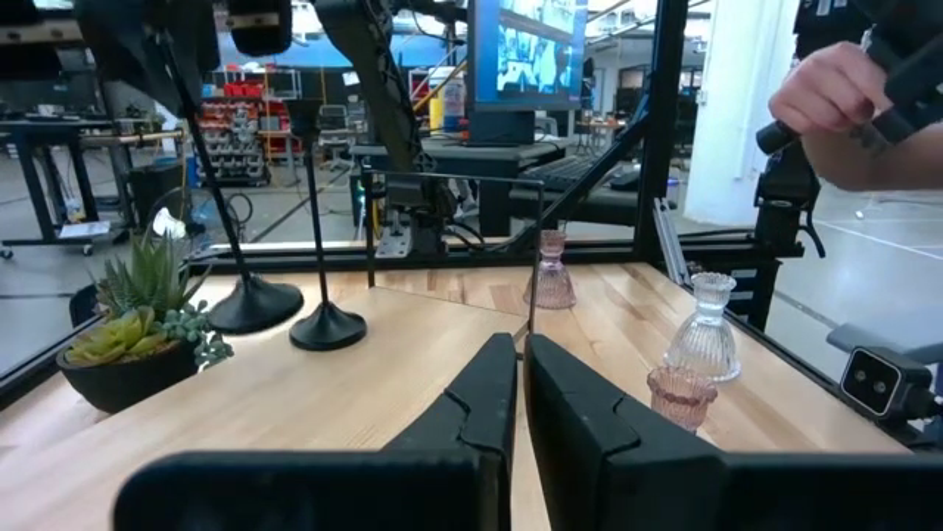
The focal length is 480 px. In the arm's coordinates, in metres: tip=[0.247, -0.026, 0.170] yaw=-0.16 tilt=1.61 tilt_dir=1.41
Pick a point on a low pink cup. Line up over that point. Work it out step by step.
Low pink cup: at (681, 394)
Going straight down, the gripper lands: below the image
Offset right in the image ≈ 0.122 m
Offset up in the image ≈ 0.168 m
Image right, in the arm's axes = (cos(yaw), sin(yaw)) = (cos(-0.16), sin(-0.16)) = (0.987, -0.159)
Image up, in the arm's axes = (-sin(yaw), cos(yaw)) = (0.159, 0.987)
Move = offset right * image right + offset up * image up = 0.122 * (0.987, -0.159) + 0.168 * (0.159, 0.987) = (0.147, 0.146) m
Goal = tip + move = (0.247, -0.026) + (0.147, 0.146) = (0.394, 0.120) m
Length of the move = sqrt(0.147^2 + 0.146^2) = 0.207 m
Already lined up (within 0.02 m)? 0.207 >= 0.02, so no
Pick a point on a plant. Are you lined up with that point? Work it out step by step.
Plant: at (136, 317)
Going straight down, the gripper lands: below the image
Offset right in the image ≈ -0.298 m
Offset up in the image ≈ 0.267 m
Image right, in the arm's axes = (cos(yaw), sin(yaw)) = (cos(-0.16), sin(-0.16)) = (0.987, -0.159)
Image up, in the arm's axes = (-sin(yaw), cos(yaw)) = (0.159, 0.987)
Move = offset right * image right + offset up * image up = -0.298 * (0.987, -0.159) + 0.267 * (0.159, 0.987) = (-0.252, 0.311) m
Goal = tip + move = (0.247, -0.026) + (-0.252, 0.311) = (-0.005, 0.285) m
Length of the move = sqrt((-0.252)^2 + 0.311^2) = 0.400 m
Lined up (within 0.02 m)? 0.400 >= 0.02, so no
